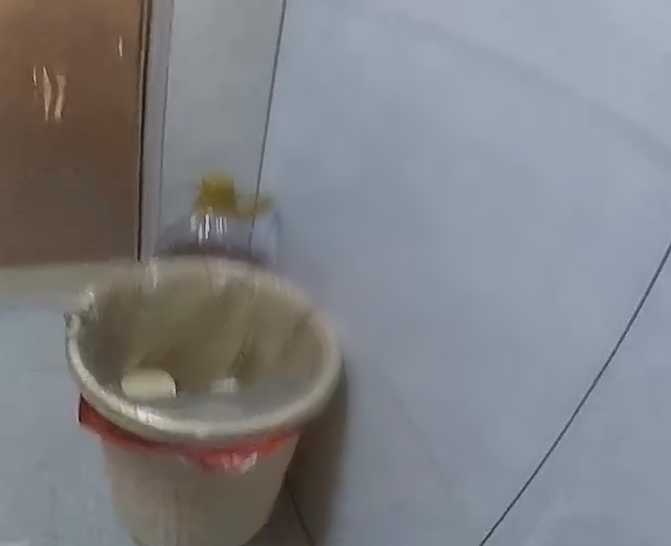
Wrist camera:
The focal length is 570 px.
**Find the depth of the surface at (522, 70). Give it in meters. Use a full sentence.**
The camera sees the surface at (522, 70) at a depth of 0.347 m.

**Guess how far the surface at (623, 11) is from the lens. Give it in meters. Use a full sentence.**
The photo places the surface at (623, 11) at a depth of 0.267 m.

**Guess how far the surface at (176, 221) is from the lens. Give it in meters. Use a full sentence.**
In camera coordinates, the surface at (176, 221) has a depth of 0.814 m.

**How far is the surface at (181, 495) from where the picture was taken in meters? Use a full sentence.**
Relative to the camera, the surface at (181, 495) sits at a depth of 0.533 m.

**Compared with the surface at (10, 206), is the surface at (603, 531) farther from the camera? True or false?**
False

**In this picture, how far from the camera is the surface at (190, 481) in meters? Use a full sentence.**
From where the picture was taken, the surface at (190, 481) is about 0.513 m away.

